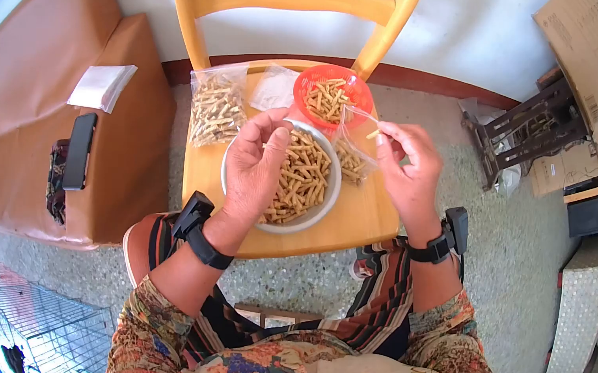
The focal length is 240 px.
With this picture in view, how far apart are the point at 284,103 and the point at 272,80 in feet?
0.239

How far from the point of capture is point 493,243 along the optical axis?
941 mm

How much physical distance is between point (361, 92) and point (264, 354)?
52.1 cm

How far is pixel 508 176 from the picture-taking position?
38.91 inches

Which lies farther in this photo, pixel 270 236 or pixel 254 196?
pixel 270 236

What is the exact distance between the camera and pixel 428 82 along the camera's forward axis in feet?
3.252

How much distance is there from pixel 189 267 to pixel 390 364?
0.282 m

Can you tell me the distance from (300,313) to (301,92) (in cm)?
70.6

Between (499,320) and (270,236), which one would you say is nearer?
(270,236)

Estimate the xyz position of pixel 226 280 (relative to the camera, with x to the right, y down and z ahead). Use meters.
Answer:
(-0.255, 0.325, 0.774)

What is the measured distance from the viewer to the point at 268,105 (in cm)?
48.6

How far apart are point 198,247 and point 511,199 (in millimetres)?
1575

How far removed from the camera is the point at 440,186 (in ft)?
3.172

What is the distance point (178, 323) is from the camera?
9.77 inches

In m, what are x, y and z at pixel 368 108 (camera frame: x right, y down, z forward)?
(0.141, -0.161, 0.466)

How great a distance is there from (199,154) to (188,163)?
0.028m

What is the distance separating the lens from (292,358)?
0.269 m

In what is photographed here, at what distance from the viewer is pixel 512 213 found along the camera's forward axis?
1010 millimetres

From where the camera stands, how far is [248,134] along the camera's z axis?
26.7cm

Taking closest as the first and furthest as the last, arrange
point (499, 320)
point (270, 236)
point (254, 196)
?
point (254, 196), point (270, 236), point (499, 320)

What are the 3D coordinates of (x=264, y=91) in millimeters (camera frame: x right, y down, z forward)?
(-77, -204, 494)

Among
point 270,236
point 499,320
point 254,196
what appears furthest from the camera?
point 499,320
